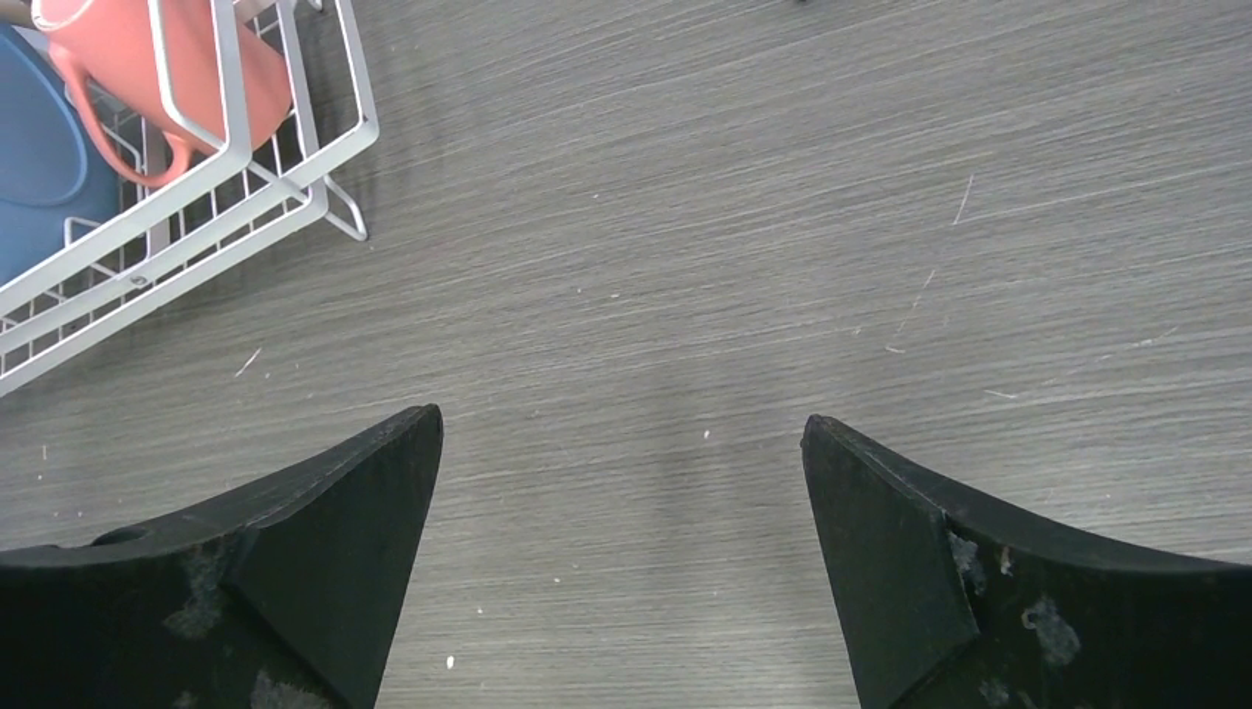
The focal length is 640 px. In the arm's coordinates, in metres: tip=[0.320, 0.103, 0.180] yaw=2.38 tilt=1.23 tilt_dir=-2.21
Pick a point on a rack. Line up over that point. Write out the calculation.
Rack: at (115, 279)
Spot straight below the gripper: (740, 501)
Error right in the picture ≈ -0.348 m
Error up in the picture ≈ 0.129 m
Picture right, in the arm's axes = (cos(yaw), sin(yaw)) = (cos(2.38), sin(2.38)) = (-0.724, 0.690)
Picture up, in the arm's axes = (-sin(yaw), cos(yaw)) = (-0.690, -0.724)
Move = error right × picture right + error up × picture up = -0.348 × (-0.724, 0.690) + 0.129 × (-0.690, -0.724) = (0.163, -0.334) m
Target = tip + move = (0.320, 0.103) + (0.163, -0.334) = (0.483, -0.231) m
Distance to move = √(0.163² + (-0.334)²) = 0.372 m
Lined up to begin with (within 0.02 m)? 0.372 ≥ 0.02, so no
